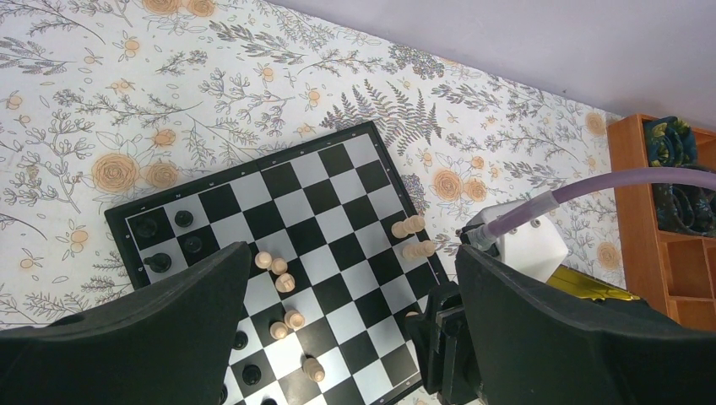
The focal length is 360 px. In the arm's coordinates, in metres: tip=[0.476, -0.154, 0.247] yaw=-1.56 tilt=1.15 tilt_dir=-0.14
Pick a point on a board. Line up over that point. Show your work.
Board: pixel (311, 202)
Where the gripper would land: (290, 279)
Offset right in the image ≈ 0.021 m
Offset up in the image ≈ 0.080 m
Image right, in the arm's axes = (cos(yaw), sin(yaw)) = (cos(-1.56), sin(-1.56)) = (0.011, -1.000)
Image up, in the arm's axes = (-sin(yaw), cos(yaw)) = (1.000, 0.011)
Move = offset right × image right + offset up × image up = 0.021 × (0.011, -1.000) + 0.080 × (1.000, 0.011) = (0.080, -0.020) m
New position = tip + move = (0.476, -0.154) + (0.080, -0.020) = (0.556, -0.174) m
Distance to move = √(0.080² + (-0.020)²) = 0.082 m
Already lined up (within 0.02 m)? 0.082 ≥ 0.02, so no
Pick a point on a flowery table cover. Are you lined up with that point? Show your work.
Flowery table cover: pixel (160, 90)
Where the gripper would land: (290, 279)
Offset right in the image ≈ -0.139 m
Offset up in the image ≈ 0.191 m
Image right, in the arm's axes = (cos(yaw), sin(yaw)) = (cos(-1.56), sin(-1.56)) = (0.011, -1.000)
Image up, in the arm's axes = (-sin(yaw), cos(yaw)) = (1.000, 0.011)
Move = offset right × image right + offset up × image up = -0.139 × (0.011, -1.000) + 0.191 × (1.000, 0.011) = (0.189, 0.141) m
New position = tip + move = (0.476, -0.154) + (0.189, 0.141) = (0.665, -0.013) m
Distance to move = √(0.189² + 0.141²) = 0.236 m
Lined up (within 0.02 m)? 0.236 ≥ 0.02, so no
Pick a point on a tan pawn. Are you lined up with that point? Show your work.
Tan pawn: pixel (421, 249)
Where the gripper would land: (290, 279)
Offset right in the image ≈ 0.123 m
Offset up in the image ≈ 0.030 m
Image right, in the arm's axes = (cos(yaw), sin(yaw)) = (cos(-1.56), sin(-1.56)) = (0.011, -1.000)
Image up, in the arm's axes = (-sin(yaw), cos(yaw)) = (1.000, 0.011)
Move = offset right × image right + offset up × image up = 0.123 × (0.011, -1.000) + 0.030 × (1.000, 0.011) = (0.031, -0.123) m
New position = tip + move = (0.476, -0.154) + (0.031, -0.123) = (0.507, -0.277) m
Distance to move = √(0.031² + (-0.123)²) = 0.127 m
Lined up (within 0.02 m)? 0.127 ≥ 0.02, so no
